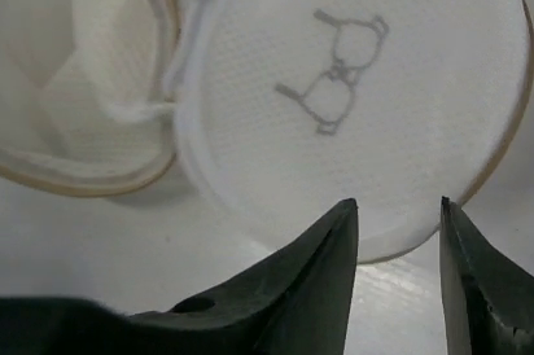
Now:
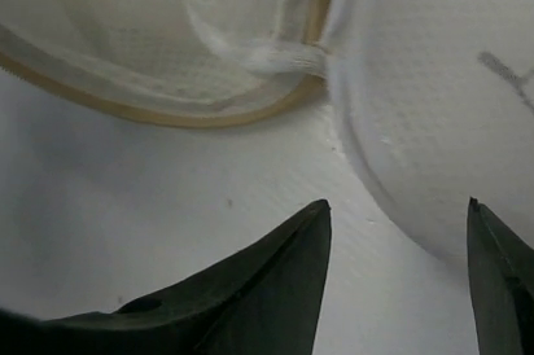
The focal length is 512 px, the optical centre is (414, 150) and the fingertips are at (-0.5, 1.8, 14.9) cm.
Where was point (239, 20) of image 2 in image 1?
[126, 94]
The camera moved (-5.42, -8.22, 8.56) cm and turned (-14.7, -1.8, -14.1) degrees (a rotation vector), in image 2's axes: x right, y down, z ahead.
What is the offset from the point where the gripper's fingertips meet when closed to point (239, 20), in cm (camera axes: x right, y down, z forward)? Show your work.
In image 1: (126, 94)
Lens distortion: small
Corrected for the turn = (126, 94) rotated by (14.7, 1.8, 14.1) degrees = (165, -116)
Shift in y = -116 - 20 = -136 px
Pixels from centre = -116 - 150 = -266 px
Depth = (focal length · move down - pixels from centre · move ahead) / shift = (512 · (-8.22) - (-266) · 8.56) / (-136) = (-4208.64 - (-2276.96)) / (-136) = -1931.68 / (-136) = 14.2 cm
Right of the camera = (x - centre x) · depth / focal length = (239 - 414) · 14.2 / 512 = -4.9 cm
Down from the camera = (y - centre y) · depth / focal length = (20 - 150) · 14.2 / 512 = -3.6 cm
Offset = (right, down, depth) - fingertips = (-4.9, -3.6, 14.2) - (-0.5, 1.8, 14.9) = (-4.4, -5.4, -0.7) cm
Would closing now pinch that exact spot? no
